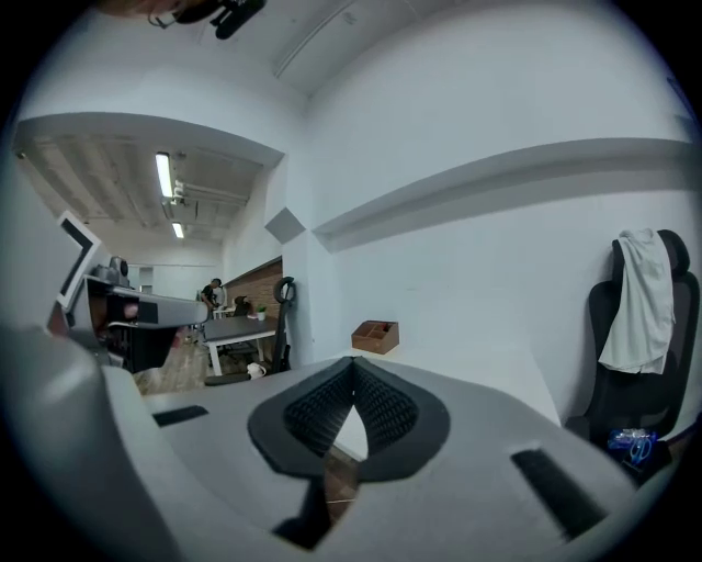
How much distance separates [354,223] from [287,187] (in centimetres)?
52.1

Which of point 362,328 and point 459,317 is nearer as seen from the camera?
point 459,317

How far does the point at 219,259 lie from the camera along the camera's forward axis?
455.7 centimetres

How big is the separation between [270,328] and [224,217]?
3956mm

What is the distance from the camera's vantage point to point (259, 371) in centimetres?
91.9

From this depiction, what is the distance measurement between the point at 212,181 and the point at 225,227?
219.1cm

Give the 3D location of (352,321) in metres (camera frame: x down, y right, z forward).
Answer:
(0.282, 0.002, 1.040)

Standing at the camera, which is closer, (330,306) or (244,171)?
(330,306)

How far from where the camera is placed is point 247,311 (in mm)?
2558

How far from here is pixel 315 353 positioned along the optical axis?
3.278 ft

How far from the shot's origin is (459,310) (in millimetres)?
633

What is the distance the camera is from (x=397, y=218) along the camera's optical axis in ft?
2.71

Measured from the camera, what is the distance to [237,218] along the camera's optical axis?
10.453ft

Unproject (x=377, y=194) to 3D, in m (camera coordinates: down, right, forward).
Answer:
(-0.382, 0.118, 0.715)

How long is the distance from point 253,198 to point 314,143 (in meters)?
1.83

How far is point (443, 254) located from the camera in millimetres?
678

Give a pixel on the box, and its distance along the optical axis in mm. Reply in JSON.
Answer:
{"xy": [375, 336], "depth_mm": 796}

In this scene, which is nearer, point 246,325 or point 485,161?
point 485,161
